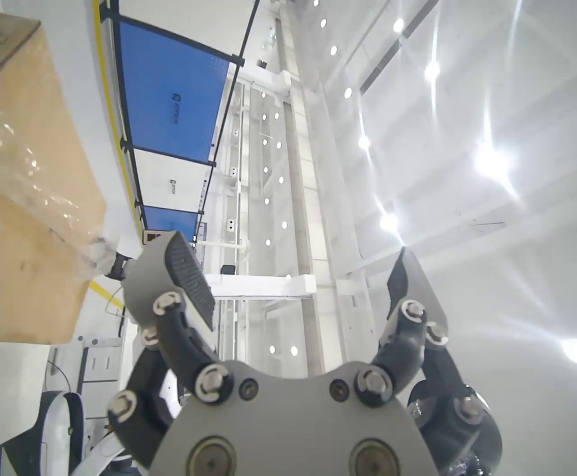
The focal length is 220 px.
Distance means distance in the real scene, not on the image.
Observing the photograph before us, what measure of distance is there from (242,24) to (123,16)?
946 mm

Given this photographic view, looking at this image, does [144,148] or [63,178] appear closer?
[63,178]

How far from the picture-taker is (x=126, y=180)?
291.7 cm

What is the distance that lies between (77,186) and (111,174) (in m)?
2.881

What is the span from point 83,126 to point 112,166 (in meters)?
0.829

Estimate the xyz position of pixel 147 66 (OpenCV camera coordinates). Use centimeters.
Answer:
(-134.9, -157.4, 184.9)

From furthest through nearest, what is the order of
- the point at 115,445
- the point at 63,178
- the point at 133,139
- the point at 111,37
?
the point at 133,139
the point at 111,37
the point at 115,445
the point at 63,178

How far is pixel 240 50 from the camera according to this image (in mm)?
1827

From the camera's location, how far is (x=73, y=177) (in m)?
0.264

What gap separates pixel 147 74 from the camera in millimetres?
1912

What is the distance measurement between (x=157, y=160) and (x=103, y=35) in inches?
54.11

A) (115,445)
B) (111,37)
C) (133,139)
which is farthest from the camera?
(133,139)

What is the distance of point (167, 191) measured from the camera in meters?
3.324

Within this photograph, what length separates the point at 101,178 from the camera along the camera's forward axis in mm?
2177

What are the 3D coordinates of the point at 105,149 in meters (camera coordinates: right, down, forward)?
(-1.980, -0.927, 2.143)

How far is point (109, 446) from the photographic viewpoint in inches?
47.74

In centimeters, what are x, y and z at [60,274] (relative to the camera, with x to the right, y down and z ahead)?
(-30.0, 4.7, 25.8)

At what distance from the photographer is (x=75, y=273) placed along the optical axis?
29.0cm

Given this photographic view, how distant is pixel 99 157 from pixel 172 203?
5.021 ft

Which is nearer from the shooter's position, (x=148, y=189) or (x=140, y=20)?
(x=140, y=20)

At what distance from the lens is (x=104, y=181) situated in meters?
2.260

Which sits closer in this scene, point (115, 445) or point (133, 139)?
point (115, 445)

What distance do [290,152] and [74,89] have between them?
26.669ft
